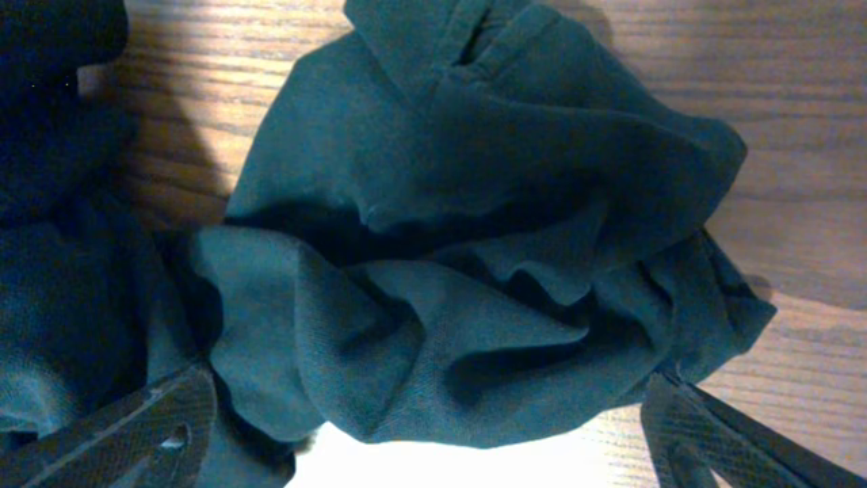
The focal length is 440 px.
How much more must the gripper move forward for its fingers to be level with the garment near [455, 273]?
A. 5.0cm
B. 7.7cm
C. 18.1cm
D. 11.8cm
A
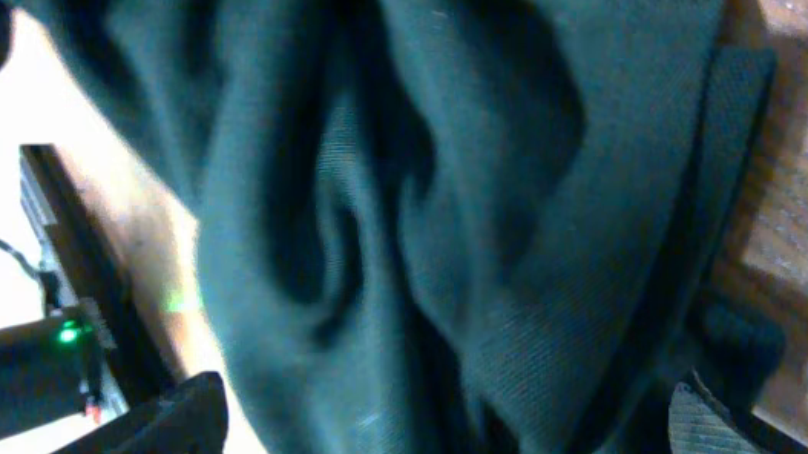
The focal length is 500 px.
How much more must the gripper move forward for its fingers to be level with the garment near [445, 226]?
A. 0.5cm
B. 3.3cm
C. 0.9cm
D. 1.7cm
B
